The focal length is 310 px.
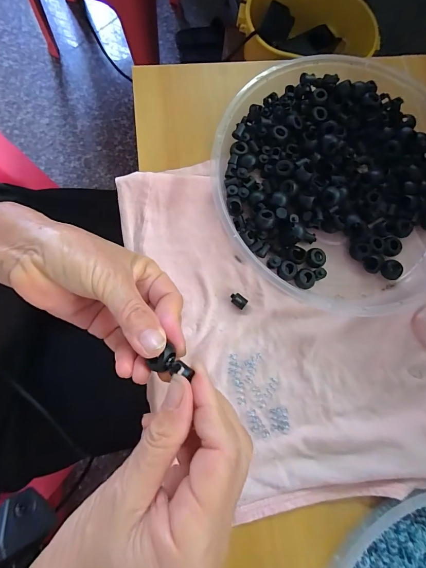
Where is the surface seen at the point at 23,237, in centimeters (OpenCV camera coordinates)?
(-12.0, -3.2, 19.8)

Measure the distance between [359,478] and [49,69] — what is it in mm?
1116

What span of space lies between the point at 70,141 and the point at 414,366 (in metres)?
0.908

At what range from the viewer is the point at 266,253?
0.268 m

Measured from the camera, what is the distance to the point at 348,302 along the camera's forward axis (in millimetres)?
271

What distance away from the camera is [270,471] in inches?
10.13

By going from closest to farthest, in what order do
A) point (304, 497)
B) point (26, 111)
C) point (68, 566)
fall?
point (68, 566), point (304, 497), point (26, 111)

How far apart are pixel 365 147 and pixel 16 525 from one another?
1.281ft

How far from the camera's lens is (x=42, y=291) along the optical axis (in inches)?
8.08

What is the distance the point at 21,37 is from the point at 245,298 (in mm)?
1082

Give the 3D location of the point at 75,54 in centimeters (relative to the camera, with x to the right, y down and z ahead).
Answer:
(-40.2, -68.0, 83.1)

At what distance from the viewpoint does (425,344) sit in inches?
10.65

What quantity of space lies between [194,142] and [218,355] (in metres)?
0.265

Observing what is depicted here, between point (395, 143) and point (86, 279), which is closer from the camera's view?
point (86, 279)

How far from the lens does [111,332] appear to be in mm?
225

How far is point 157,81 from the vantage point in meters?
0.306

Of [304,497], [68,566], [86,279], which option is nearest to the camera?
[68,566]

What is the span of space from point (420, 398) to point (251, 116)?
287mm

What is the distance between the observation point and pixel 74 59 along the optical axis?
2.755 ft

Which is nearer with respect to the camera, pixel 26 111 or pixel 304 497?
pixel 304 497

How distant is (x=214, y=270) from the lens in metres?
0.271

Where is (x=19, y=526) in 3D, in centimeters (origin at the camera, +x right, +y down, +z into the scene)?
(-11.5, 14.1, 20.9)

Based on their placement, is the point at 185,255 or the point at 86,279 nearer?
the point at 86,279
